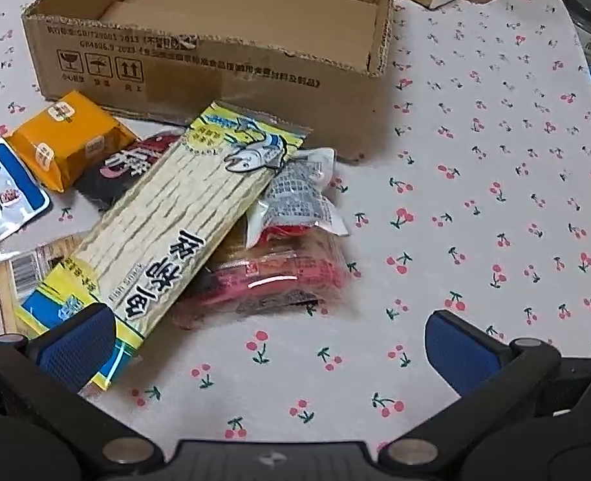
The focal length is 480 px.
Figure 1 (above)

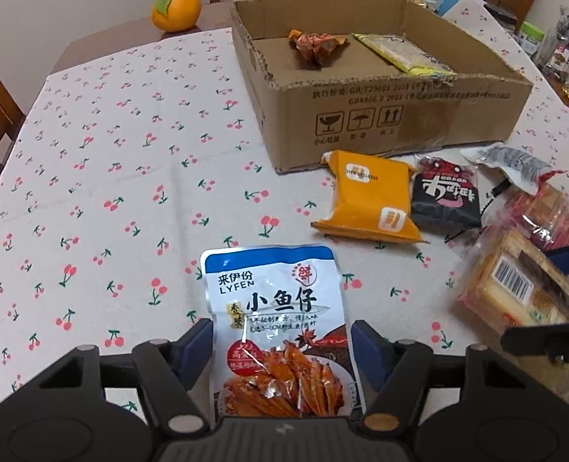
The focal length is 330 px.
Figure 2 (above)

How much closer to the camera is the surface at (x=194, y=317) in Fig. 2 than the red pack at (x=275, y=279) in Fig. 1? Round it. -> 0.06 m
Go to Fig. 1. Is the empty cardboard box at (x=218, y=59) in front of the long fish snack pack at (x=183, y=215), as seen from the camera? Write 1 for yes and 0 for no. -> 0
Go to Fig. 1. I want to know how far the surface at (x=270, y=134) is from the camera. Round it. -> 0.28 m
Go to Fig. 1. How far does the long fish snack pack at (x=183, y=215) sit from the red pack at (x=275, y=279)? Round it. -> 0.06 m
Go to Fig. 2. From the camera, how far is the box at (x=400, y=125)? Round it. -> 0.24 m
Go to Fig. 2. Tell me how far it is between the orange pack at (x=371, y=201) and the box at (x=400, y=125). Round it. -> 0.08 m
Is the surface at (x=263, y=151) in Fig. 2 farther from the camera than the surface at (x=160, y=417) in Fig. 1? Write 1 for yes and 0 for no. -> 1
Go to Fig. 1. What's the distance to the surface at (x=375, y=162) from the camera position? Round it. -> 0.34 m
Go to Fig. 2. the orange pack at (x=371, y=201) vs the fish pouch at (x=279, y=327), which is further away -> the orange pack
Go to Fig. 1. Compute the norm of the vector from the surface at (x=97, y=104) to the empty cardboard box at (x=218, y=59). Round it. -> 0.11 m
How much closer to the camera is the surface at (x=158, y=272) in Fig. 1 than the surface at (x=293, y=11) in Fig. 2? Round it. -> 0.14 m
